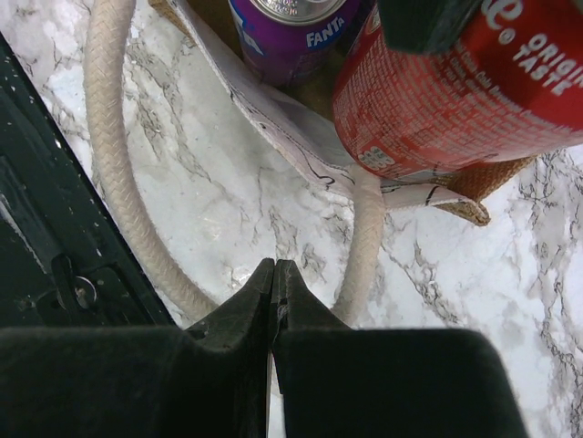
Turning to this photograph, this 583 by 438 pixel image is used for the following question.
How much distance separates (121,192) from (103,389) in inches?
3.69

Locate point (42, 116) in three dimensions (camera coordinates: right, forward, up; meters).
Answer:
(-0.187, 0.264, 0.078)

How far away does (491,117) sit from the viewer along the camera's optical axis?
70mm

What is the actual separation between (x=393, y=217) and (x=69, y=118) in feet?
0.854

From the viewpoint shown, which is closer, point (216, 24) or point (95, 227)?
point (216, 24)

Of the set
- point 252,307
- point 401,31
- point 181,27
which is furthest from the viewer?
point 181,27

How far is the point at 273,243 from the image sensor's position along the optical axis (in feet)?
0.948

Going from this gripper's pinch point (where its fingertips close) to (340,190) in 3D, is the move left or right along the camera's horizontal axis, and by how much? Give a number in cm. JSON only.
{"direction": "right", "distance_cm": 2.6}

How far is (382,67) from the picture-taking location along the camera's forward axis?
0.095m

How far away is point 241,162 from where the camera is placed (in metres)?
0.277

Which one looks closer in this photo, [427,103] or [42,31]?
[427,103]

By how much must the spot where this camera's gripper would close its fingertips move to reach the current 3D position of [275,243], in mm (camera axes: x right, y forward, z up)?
(-7, 140, 0)

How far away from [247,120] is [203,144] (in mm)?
38

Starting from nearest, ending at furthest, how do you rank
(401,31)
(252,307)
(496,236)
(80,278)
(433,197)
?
(401,31) < (252,307) < (433,197) < (80,278) < (496,236)

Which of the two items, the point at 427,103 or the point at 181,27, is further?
the point at 181,27

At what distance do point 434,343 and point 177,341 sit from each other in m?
0.024

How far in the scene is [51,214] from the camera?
0.902ft

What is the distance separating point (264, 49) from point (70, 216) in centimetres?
20.4

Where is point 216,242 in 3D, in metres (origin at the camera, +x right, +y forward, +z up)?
(-0.061, 0.286, -0.017)

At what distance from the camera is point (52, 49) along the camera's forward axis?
0.839 ft

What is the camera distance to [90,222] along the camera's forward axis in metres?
0.278

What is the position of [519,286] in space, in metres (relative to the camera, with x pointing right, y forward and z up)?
(0.197, 0.308, -0.057)

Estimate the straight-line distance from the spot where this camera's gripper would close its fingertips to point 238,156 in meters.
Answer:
0.148

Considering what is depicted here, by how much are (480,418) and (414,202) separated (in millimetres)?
113

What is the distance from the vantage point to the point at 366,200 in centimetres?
13.4

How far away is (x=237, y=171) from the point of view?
27.8 centimetres

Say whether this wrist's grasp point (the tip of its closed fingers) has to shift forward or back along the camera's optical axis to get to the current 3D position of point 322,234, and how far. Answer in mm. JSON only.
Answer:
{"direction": "forward", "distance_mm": 141}
